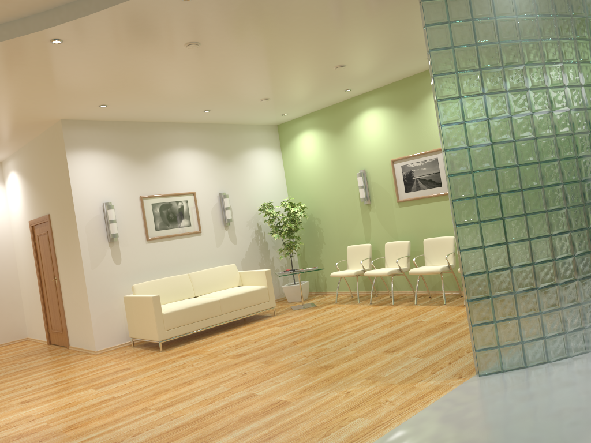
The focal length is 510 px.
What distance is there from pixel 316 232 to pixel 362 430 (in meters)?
6.31

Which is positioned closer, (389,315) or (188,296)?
(389,315)

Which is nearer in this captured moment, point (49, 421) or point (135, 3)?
point (135, 3)

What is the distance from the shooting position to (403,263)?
7879 millimetres

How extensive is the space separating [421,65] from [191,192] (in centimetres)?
411

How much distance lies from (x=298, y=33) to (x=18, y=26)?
259 cm

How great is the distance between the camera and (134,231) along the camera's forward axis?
7770 mm

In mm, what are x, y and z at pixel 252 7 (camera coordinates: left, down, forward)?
(380, -1889, 4521)

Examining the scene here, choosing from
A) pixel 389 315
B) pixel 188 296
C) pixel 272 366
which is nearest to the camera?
pixel 272 366

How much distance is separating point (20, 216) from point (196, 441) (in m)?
7.05

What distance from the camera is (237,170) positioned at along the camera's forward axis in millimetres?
9231

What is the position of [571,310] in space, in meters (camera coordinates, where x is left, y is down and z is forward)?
(-2.25, 0.73, 4.17)

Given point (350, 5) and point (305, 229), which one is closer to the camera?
point (350, 5)

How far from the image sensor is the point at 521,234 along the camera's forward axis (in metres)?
4.09

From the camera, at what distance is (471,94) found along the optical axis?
13.3 feet

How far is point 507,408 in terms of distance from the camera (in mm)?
3360

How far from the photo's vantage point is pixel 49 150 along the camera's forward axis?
7.64 metres

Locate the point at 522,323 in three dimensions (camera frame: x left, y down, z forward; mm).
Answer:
(-1797, 808, 4059)

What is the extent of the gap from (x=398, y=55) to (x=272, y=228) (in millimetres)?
3944

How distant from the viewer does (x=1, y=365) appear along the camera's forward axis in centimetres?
743

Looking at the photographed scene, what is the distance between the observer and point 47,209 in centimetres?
802

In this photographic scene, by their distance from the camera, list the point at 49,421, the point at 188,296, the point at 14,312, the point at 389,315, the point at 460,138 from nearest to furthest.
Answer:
the point at 460,138
the point at 49,421
the point at 389,315
the point at 188,296
the point at 14,312

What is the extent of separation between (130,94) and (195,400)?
3990 millimetres
